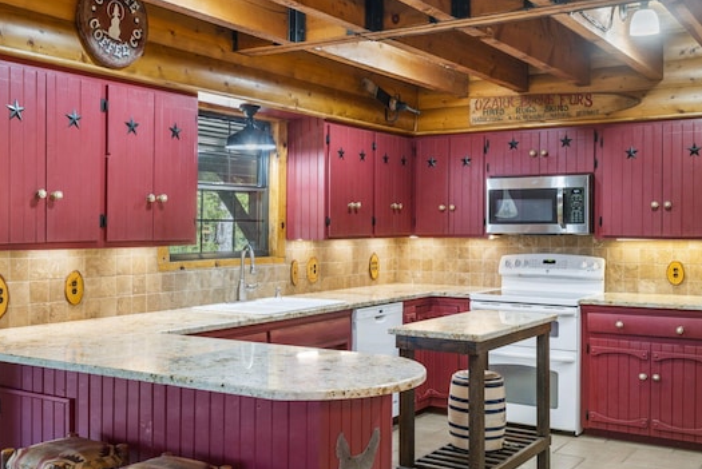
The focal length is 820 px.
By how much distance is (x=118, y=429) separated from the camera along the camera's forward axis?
319cm

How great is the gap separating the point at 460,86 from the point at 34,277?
3623mm

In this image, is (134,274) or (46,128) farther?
(134,274)

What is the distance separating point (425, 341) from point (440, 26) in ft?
4.98

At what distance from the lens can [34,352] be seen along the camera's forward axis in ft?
10.7

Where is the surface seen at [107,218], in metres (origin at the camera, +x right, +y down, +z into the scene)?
(-1.20, -0.08, 4.00)

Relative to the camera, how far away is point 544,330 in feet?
15.2

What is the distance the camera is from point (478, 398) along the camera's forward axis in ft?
12.9

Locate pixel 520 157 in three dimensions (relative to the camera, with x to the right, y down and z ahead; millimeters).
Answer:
(1298, -593, 6331)

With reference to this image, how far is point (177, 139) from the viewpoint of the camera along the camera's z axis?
4415mm

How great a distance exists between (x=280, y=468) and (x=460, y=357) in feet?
11.9

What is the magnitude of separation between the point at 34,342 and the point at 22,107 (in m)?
1.03

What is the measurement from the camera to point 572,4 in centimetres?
352

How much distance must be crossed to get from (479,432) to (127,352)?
1.72m

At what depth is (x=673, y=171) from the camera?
572 centimetres

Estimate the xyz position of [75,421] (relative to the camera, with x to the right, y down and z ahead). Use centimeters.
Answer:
(-113, 77, 333)

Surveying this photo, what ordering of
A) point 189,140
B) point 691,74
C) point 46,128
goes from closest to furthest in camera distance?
point 46,128 → point 189,140 → point 691,74

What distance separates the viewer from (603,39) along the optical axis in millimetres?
4429

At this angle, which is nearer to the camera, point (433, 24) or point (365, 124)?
point (433, 24)

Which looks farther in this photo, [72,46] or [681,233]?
[681,233]

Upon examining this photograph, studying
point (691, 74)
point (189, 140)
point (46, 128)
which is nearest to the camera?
point (46, 128)

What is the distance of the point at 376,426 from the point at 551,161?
12.5 ft

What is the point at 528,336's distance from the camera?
176 inches
